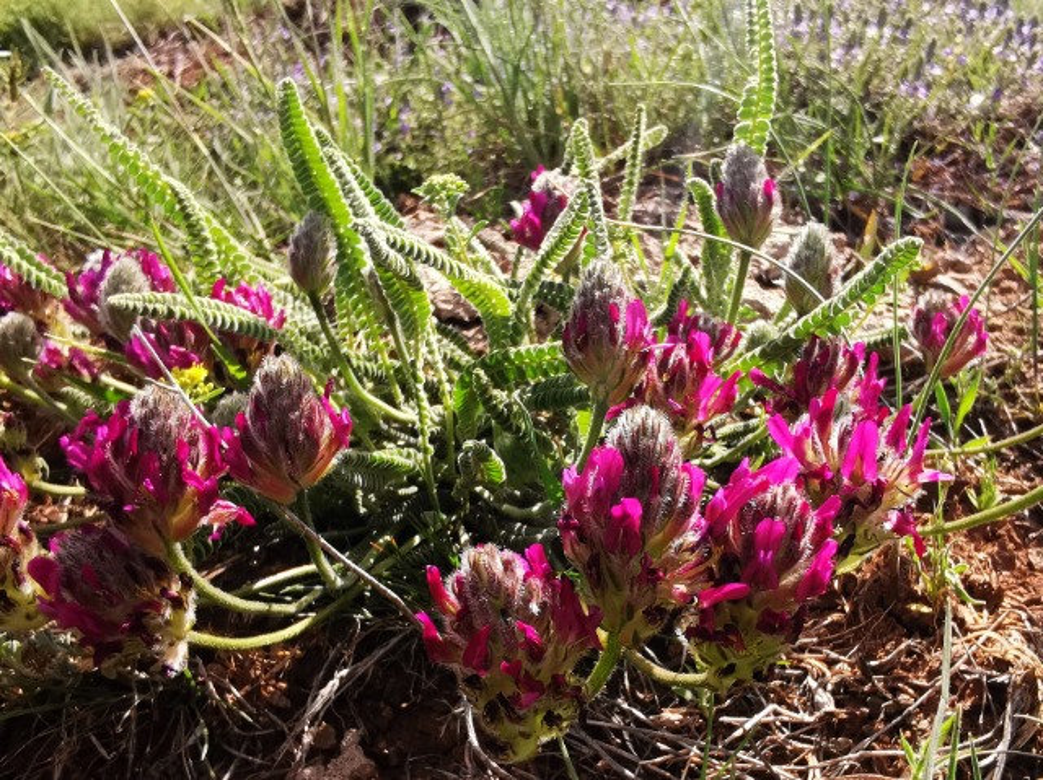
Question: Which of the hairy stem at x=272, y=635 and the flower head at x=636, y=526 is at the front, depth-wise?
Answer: the flower head

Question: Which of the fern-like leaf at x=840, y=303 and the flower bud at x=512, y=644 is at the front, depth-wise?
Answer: the flower bud

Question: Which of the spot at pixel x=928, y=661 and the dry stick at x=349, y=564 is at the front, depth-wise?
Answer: the dry stick at x=349, y=564

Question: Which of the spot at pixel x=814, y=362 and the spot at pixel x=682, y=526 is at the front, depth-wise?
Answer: the spot at pixel x=682, y=526

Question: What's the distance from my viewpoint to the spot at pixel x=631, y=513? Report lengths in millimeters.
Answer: 289 mm

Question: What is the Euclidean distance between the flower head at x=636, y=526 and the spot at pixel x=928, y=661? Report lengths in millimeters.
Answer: 126 mm

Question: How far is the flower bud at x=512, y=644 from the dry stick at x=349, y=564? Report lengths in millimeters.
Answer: 38 mm

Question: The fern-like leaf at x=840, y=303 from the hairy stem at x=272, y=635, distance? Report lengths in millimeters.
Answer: 146 mm

